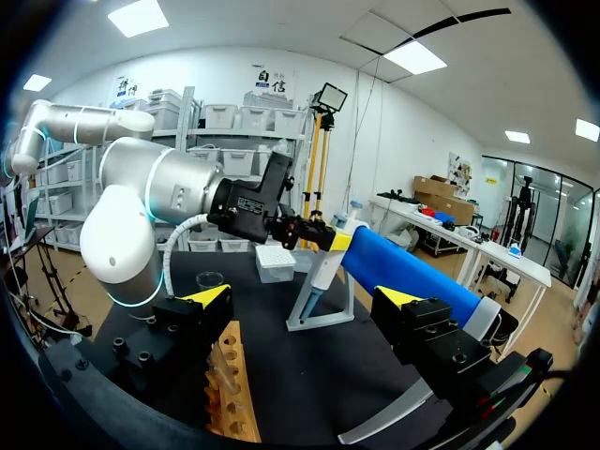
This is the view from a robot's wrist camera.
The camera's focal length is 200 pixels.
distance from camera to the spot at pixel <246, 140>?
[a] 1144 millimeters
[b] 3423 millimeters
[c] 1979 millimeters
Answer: c
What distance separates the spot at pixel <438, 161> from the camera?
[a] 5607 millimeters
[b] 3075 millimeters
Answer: b
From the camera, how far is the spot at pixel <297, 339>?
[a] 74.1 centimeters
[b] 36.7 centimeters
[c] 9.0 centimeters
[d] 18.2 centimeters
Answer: b
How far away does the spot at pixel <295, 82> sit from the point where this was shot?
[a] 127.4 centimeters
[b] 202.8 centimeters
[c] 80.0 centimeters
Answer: b
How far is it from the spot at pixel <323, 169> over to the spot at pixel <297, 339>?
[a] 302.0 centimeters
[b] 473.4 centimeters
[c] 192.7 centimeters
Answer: c
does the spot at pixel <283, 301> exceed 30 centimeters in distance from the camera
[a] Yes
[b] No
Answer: a
